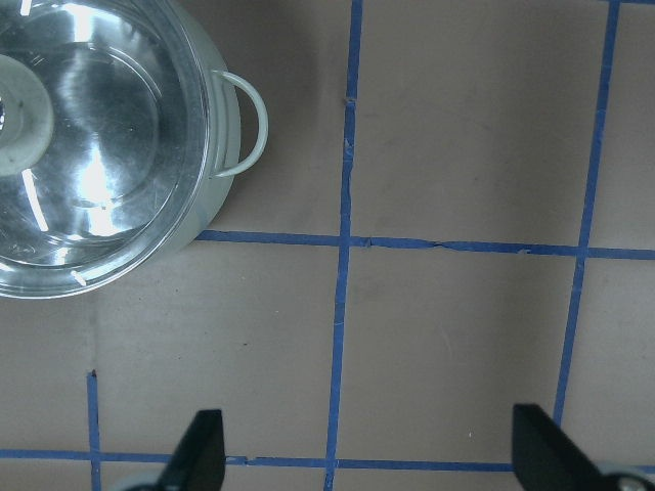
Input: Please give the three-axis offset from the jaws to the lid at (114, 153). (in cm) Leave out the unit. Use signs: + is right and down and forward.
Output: [-18.7, -10.6, 23.7]
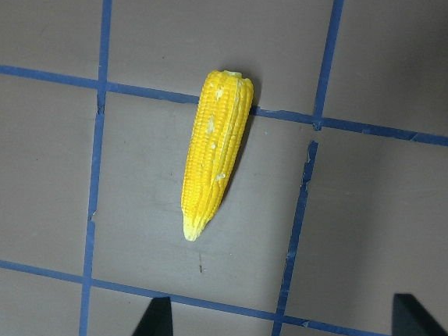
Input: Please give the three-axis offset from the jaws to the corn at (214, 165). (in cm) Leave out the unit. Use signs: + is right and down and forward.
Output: [-5.1, -4.3, 20.5]
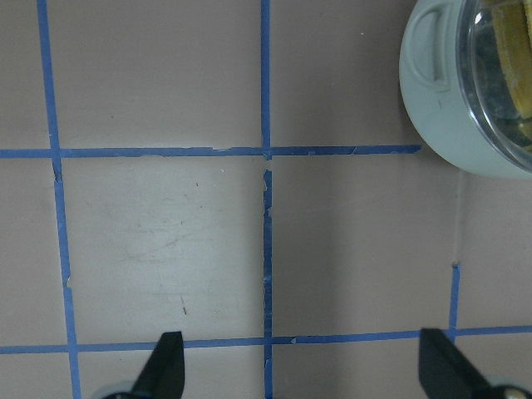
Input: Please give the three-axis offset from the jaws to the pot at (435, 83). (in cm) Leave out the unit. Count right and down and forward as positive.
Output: [12.9, -13.8, 18.6]
